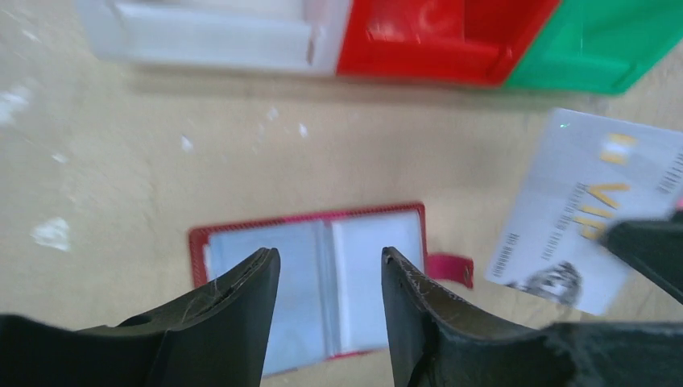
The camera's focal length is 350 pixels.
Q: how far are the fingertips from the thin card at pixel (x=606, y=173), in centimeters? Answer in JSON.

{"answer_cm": 11.6}

